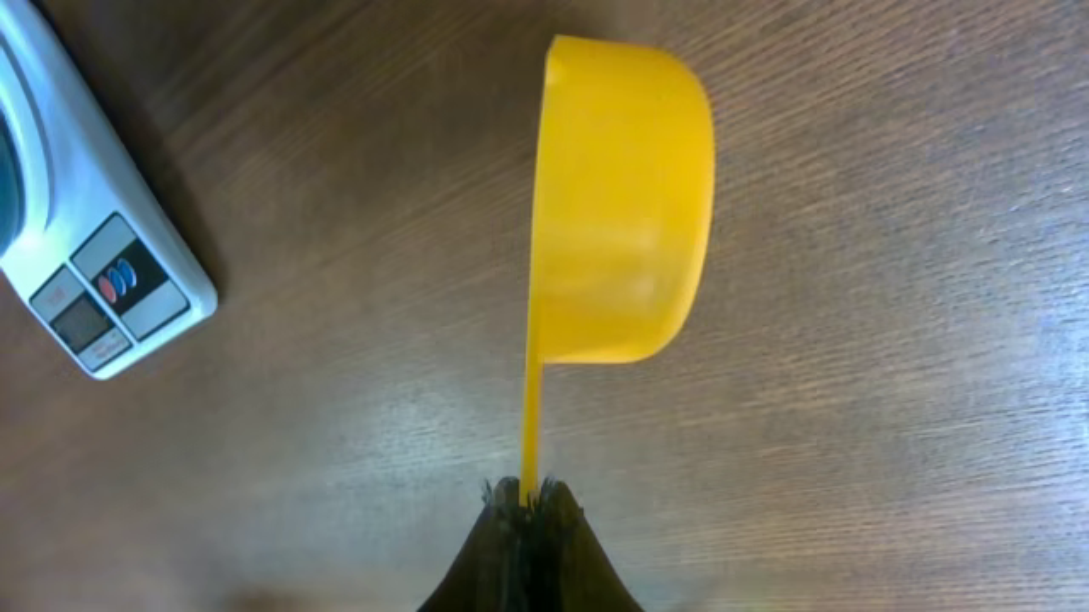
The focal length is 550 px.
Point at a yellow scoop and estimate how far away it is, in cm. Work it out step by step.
Location: (625, 141)
Edge pixels: (531, 268), (699, 280)
Span in the image = √((699 − 531)² + (280 − 268)²) = 168 px
True span ≈ 3.0 cm
Distance from the camera = focal length × true span / span in the image = 550 × 3.0 / 168 = 9.8 cm
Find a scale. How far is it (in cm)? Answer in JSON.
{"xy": [99, 266], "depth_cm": 29.0}
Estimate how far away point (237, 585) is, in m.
0.406
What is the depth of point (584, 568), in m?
0.063
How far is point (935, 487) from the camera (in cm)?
17.0
